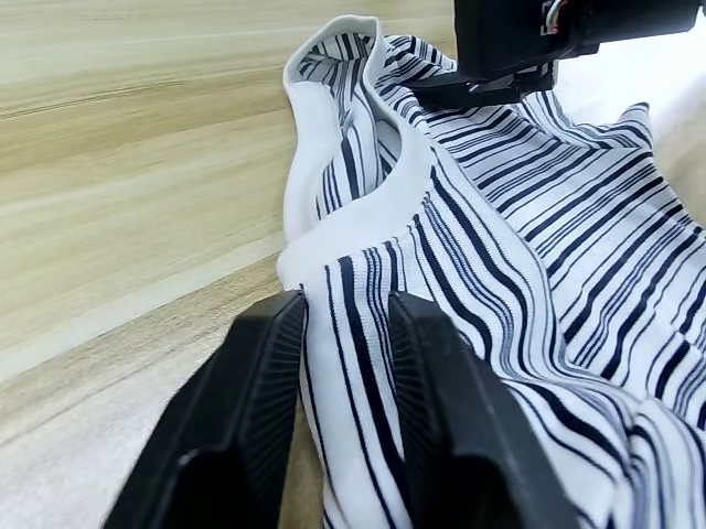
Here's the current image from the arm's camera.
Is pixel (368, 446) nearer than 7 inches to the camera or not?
Yes.
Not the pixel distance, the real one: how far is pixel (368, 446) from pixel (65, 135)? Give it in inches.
approx 6.6 inches
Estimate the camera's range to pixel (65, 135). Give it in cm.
It's roughly 13.7 centimetres from the lens.
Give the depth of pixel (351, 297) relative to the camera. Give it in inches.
Estimated at 4.3 inches.
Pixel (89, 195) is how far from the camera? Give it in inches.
Somewhere near 4.8 inches.
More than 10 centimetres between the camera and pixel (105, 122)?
Yes.
